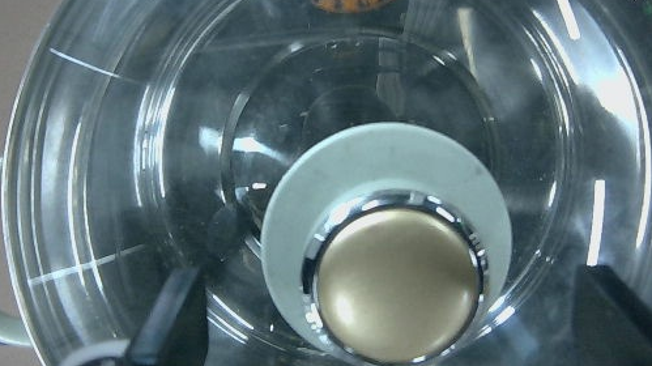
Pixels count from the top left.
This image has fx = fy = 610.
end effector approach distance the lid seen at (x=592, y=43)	0.06 m
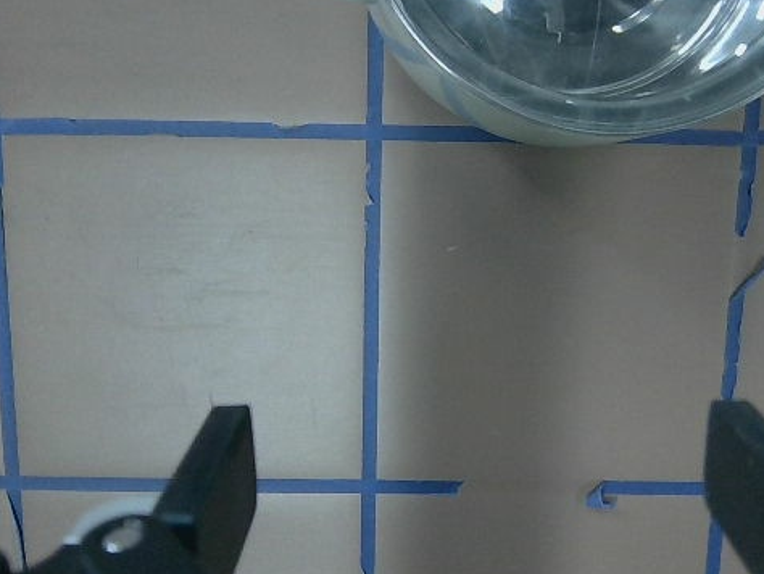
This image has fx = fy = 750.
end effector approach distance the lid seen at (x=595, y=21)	0.30 m
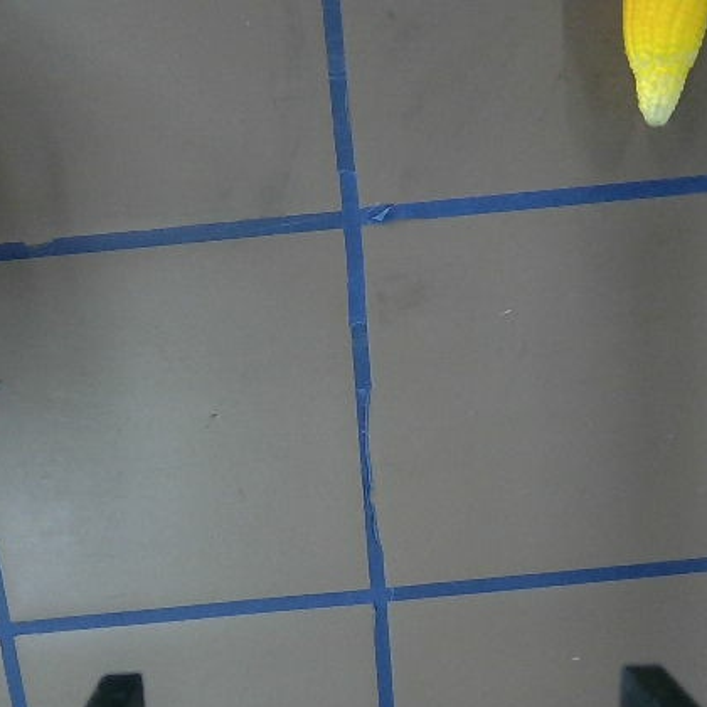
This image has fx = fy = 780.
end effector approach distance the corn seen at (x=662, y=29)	0.26 m
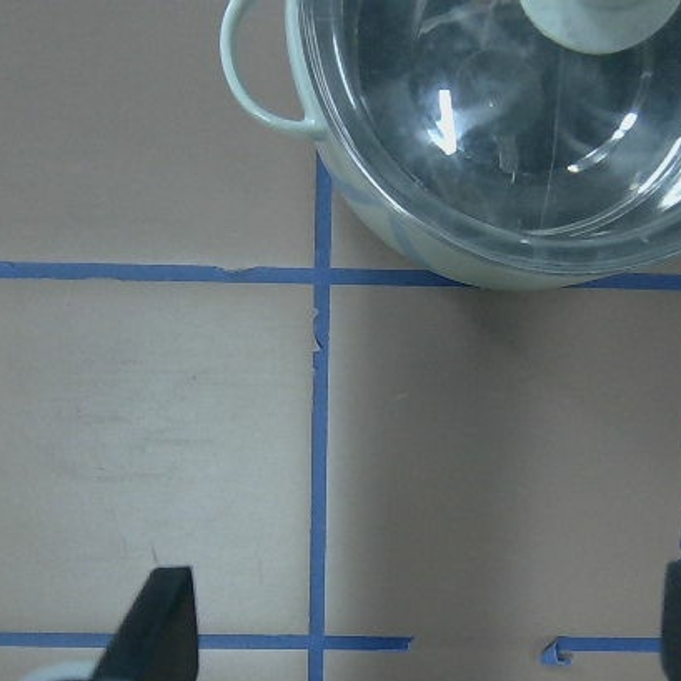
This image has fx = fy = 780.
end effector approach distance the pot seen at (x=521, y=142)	0.31 m
